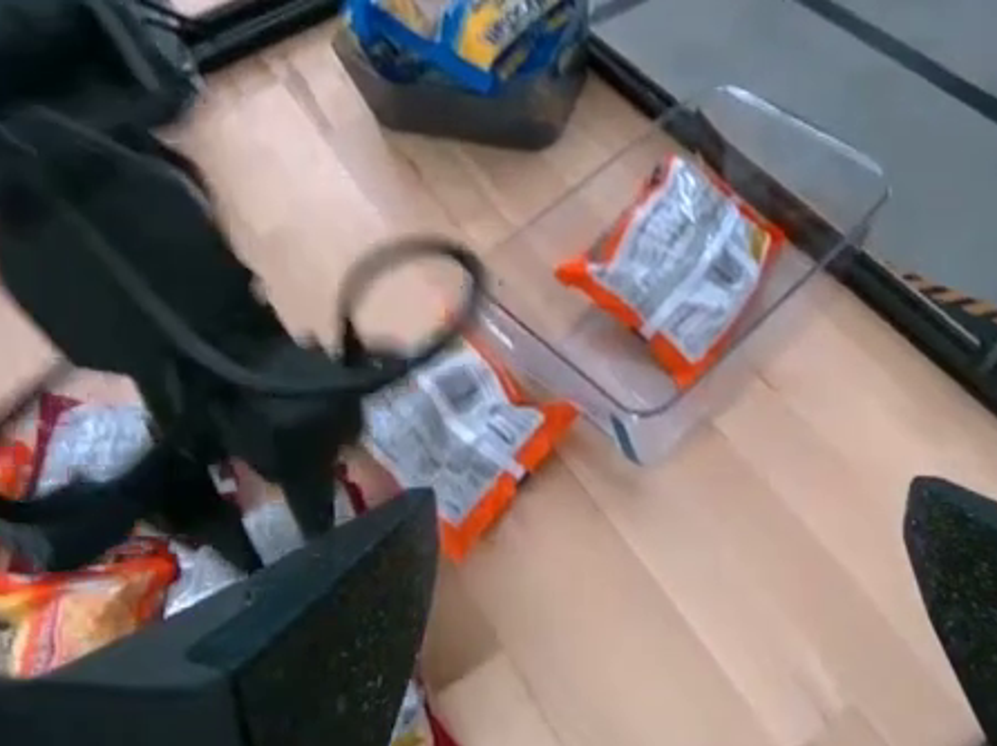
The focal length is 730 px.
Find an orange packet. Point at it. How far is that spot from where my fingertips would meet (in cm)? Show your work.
Where the fingertips would meet: at (676, 524), depth: about 10.9 cm
Orange packet: at (673, 269), depth: about 48.0 cm
Forward = object depth - fingertip depth = 48.0 - 10.9 = 37.1 cm
Right of the fingertips: about 3.4 cm
Down from the fingertips: about -10.6 cm
Distance = sqrt(forward^2 + right^2 + down^2) = sqrt(37.1^2 + 3.4^2 + (-10.6)^2) = 38.7 cm
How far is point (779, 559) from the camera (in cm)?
43.4
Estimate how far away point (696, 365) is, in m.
0.489
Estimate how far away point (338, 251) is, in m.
0.591
